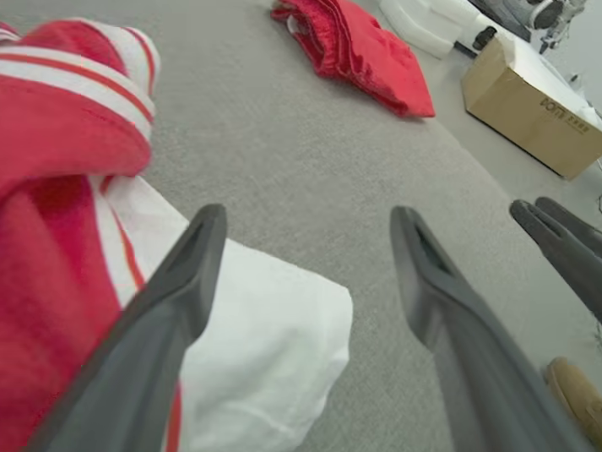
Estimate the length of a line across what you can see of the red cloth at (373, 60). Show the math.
Actual size ≈ 18.8 cm
Edge pixels: (276, 3), (429, 94)
Apparent size = sqrt((429 - 276)^2 + (94 - 3)^2) = 178 px
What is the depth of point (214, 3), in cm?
37.0
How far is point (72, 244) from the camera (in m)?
0.117
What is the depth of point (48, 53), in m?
0.127
